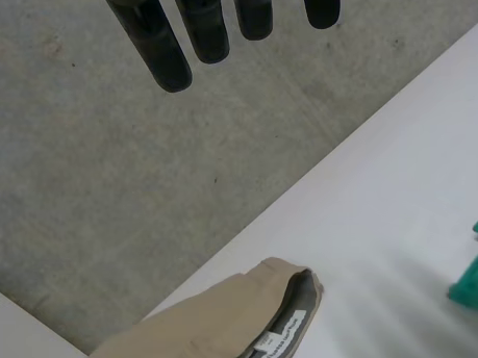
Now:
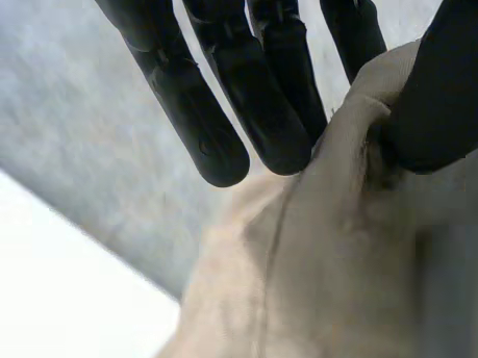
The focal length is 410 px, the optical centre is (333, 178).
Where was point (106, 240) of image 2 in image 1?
[34, 308]
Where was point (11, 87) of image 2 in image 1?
out of view
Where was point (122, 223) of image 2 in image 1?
[48, 296]
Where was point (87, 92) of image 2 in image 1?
[28, 201]
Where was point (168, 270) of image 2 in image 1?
[82, 330]
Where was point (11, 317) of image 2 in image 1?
out of view
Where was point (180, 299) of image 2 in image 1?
[91, 352]
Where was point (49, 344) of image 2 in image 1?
out of view
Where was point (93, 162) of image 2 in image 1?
[28, 252]
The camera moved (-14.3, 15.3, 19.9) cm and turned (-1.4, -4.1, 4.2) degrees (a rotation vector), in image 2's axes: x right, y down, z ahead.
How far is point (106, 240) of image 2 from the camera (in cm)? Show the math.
Same point in image 1: (34, 308)
Lens distortion: small
With the camera's turn undone = (34, 308) rotated by (1.4, 4.1, -4.2) degrees = (88, 311)
Shift in y = 311 - 240 = 71 px
Pixels from centre = 311 - 178 = 133 px
Depth = (focal length · move down - pixels from centre · move ahead) / shift = (410 · 15.3 - 133 · 19.9) / 71 = (6273 - 2646.7) / 71 = 3626.3 / 71 = 51.1 cm
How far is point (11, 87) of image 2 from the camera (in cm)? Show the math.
Same point in image 1: out of view, so can't triangulate
Depth ≈ 44.7 cm
